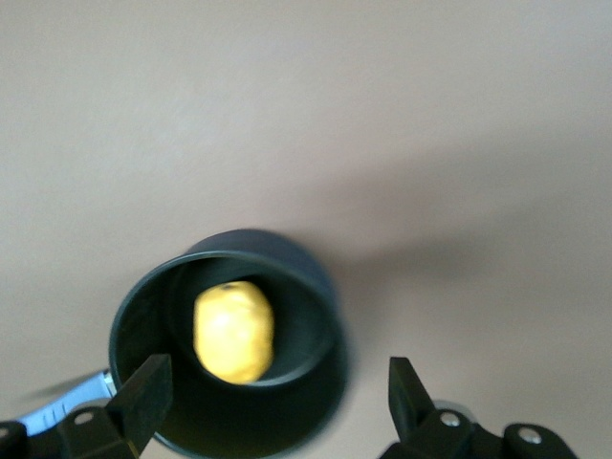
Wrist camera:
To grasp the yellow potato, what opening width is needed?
6.1 cm
